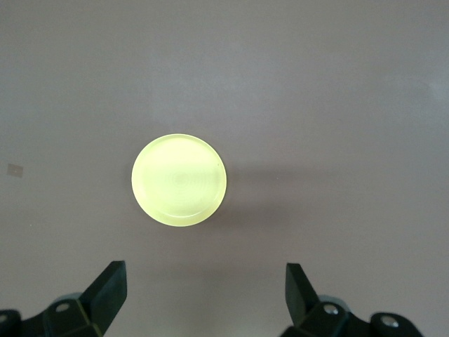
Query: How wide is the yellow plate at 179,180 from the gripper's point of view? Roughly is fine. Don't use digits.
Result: nineteen centimetres
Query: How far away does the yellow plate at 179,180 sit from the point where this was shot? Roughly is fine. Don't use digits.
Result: fifty-five centimetres
